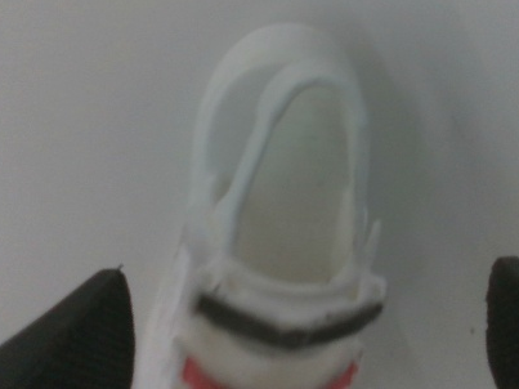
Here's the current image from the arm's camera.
fingertip-to-shoe located at [281, 235] distance: 0.05 metres
